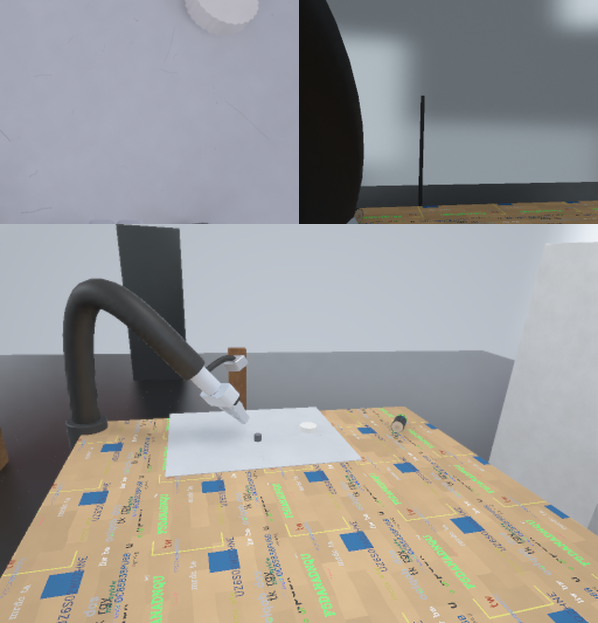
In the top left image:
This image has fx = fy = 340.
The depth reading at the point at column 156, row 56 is 19.4 cm.
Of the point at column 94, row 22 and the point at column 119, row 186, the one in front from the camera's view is the point at column 119, row 186.
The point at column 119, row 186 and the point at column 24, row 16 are 10.4 cm apart.
